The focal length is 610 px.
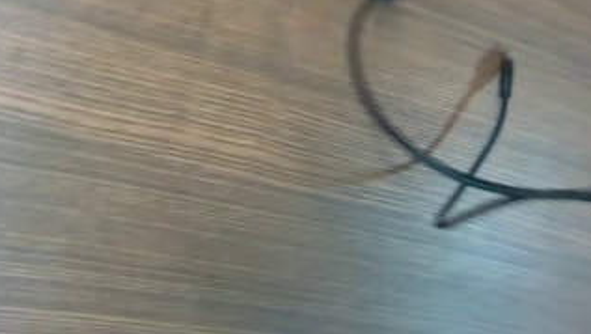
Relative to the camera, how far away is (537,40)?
35.2cm

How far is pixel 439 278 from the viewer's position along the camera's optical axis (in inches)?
13.98

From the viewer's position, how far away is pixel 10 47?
26.1cm

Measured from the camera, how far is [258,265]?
316 millimetres

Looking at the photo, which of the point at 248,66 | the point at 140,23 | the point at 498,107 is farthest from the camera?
the point at 498,107

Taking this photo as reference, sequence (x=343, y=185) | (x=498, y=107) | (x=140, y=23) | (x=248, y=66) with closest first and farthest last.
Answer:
(x=140, y=23) < (x=248, y=66) < (x=343, y=185) < (x=498, y=107)

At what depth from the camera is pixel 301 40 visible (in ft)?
0.998

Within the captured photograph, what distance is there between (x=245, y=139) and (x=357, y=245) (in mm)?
87

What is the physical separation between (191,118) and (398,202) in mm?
124

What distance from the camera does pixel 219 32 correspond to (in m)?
0.290

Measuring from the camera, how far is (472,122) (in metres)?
0.346

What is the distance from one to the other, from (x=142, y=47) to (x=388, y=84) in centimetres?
12.9

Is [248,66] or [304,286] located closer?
[248,66]

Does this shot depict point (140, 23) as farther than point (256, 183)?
No

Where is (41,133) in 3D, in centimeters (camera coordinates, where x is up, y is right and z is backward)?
(1.5, -11.4, -27.0)

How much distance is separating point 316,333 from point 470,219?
112 mm

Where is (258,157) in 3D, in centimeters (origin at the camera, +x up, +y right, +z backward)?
(0.5, -1.9, -30.7)

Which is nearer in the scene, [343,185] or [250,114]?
[250,114]

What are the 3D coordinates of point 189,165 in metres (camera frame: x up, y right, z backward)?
(0.001, -0.052, -0.295)

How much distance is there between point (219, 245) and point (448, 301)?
0.478ft

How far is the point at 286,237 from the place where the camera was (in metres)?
0.318

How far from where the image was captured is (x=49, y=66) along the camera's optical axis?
0.267 m
